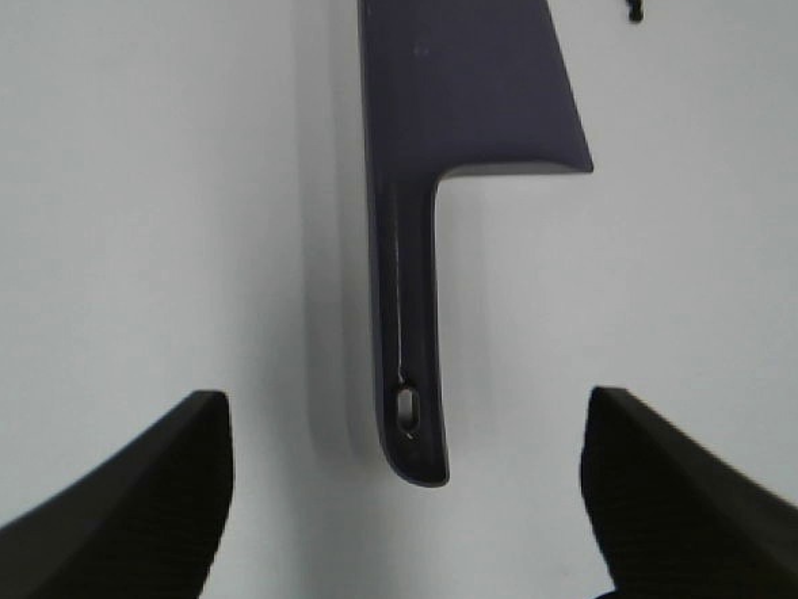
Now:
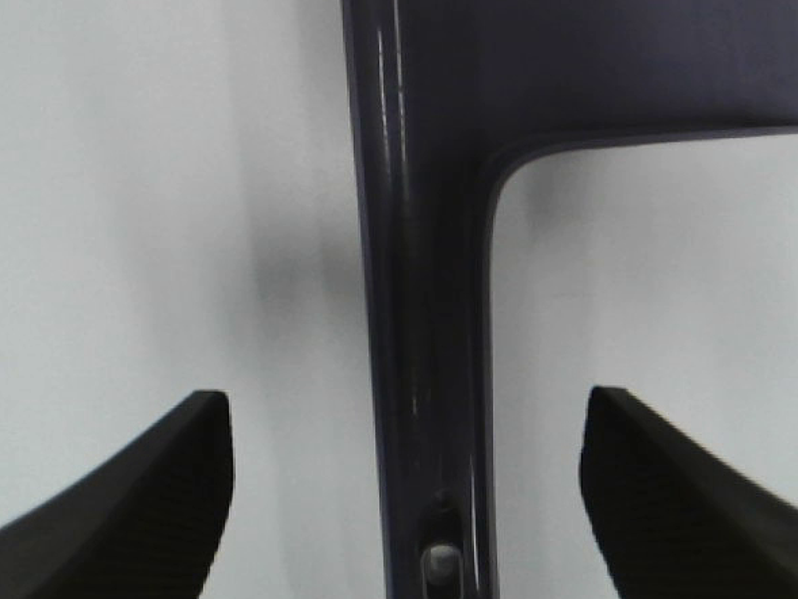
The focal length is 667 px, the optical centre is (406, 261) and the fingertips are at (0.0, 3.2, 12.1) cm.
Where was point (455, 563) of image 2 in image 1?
[415, 400]
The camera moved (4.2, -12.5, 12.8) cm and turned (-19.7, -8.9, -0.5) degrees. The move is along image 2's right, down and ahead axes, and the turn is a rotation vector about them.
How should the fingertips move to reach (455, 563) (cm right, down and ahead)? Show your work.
Match in image 1: (415, 400)
Lens distortion: small
Corrected for the turn = (415, 400) rotated by (19.7, 8.9, 0.5) degrees = (520, 168)
Shift in y = 168 - 563 = -395 px
Pixels from centre = 168 - 261 = -93 px
Depth = (focal length × move down - pixels from centre × move ahead) / shift = (667 × (-12.5) - (-93) × 12.8) / (-395) = (-8337.5 - (-1190.4)) / (-395) = -7147.1 / (-395) = 18.1 cm
Right of the camera = (x - centre x) × depth / focal length = (455 - 406) × 18.1 / 667 = 1.3 cm
Down from the camera = (y - centre y) × depth / focal length = (563 - 261) × 18.1 / 667 = 8.2 cm
Offset = (right, down, depth) - fingertips = (1.3, 8.2, 18.1) - (0.0, 3.2, 12.1) = (1.3, 5.0, 6.0) cm
Between the fingers? no
